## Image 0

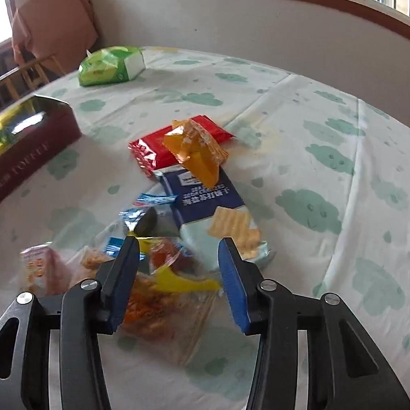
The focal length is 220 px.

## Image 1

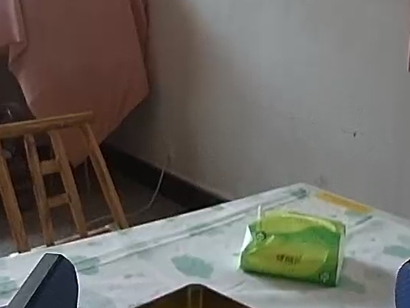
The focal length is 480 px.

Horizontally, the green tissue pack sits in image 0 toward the left.
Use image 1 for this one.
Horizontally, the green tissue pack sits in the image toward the right.
